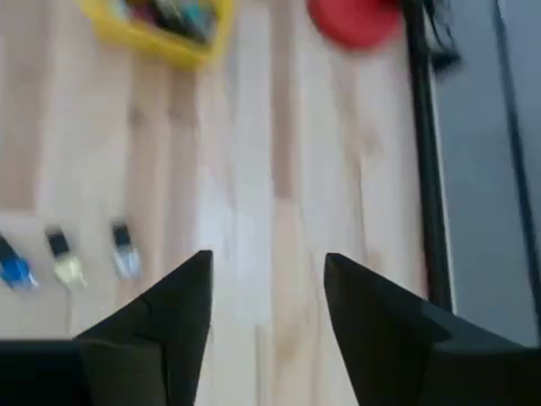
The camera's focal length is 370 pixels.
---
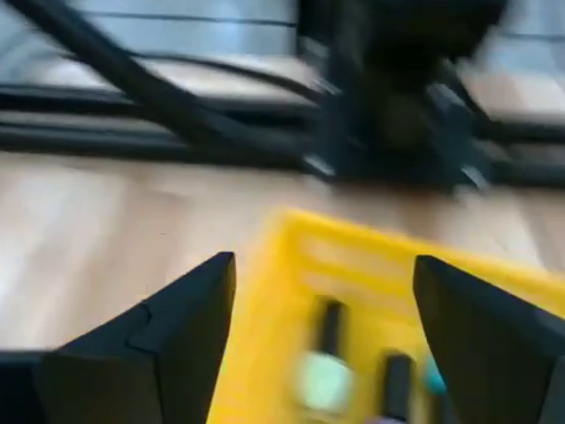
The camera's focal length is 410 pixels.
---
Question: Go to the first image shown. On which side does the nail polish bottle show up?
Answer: left

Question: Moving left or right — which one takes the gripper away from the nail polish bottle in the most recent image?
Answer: left

